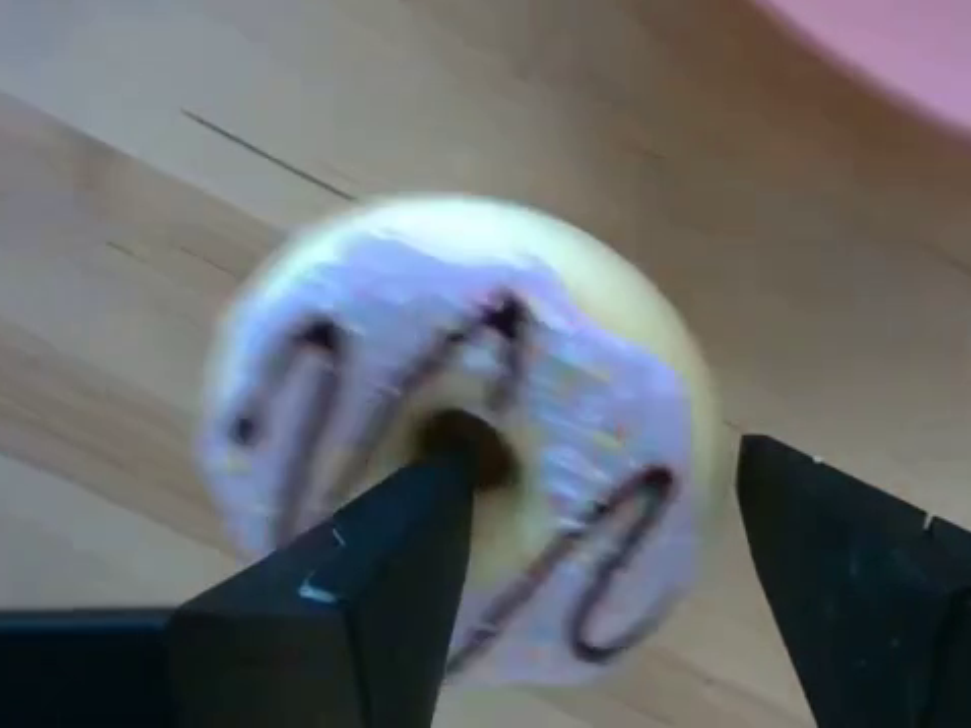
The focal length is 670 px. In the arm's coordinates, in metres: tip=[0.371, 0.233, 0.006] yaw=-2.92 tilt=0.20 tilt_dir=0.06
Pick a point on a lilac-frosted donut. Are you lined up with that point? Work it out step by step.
Lilac-frosted donut: pixel (470, 436)
Spot straight below the gripper: (619, 473)
Gap right in the picture ≈ -0.020 m
Gap up in the picture ≈ 0.011 m
Picture right, in the arm's axes = (cos(yaw), sin(yaw)) = (cos(-2.92), sin(-2.92)) = (-0.976, -0.220)
Picture up, in the arm's axes = (-sin(yaw), cos(yaw)) = (0.220, -0.976)
Move = gap right × picture right + gap up × picture up = -0.020 × (-0.976, -0.220) + 0.011 × (0.220, -0.976) = (0.022, -0.006) m
Target = tip + move = (0.371, 0.233) + (0.022, -0.006) = (0.393, 0.227) m
Distance to move = √(0.022² + (-0.006)²) = 0.023 m
Lined up (within 0.02 m)? 0.023 ≥ 0.02, so no
